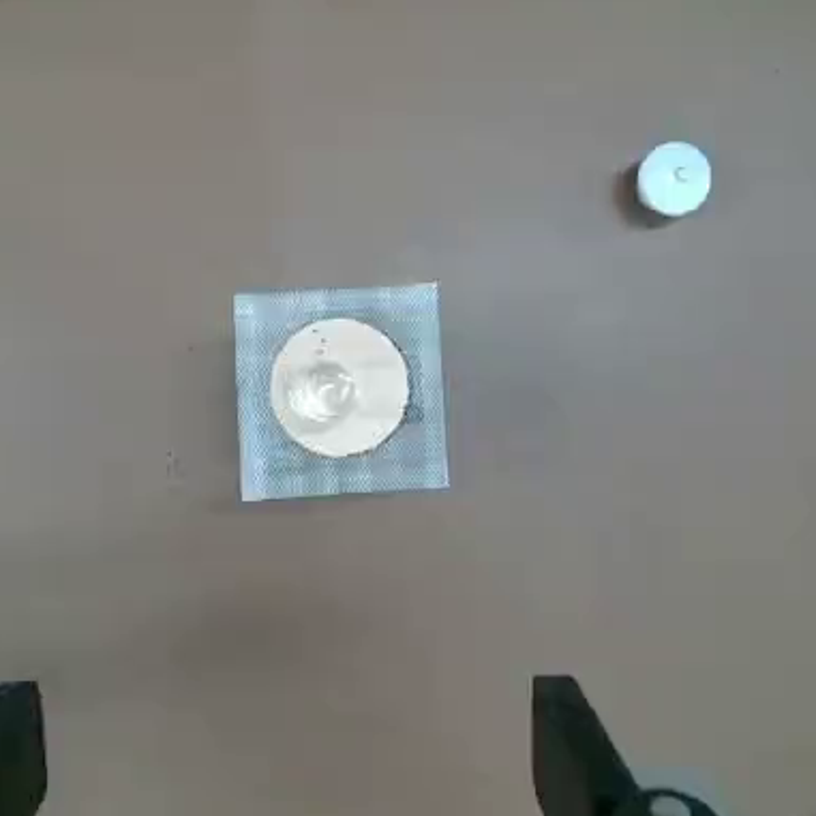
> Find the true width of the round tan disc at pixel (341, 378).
0.083 metres or so.
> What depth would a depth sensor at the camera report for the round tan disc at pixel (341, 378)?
Depth: 0.499 metres.
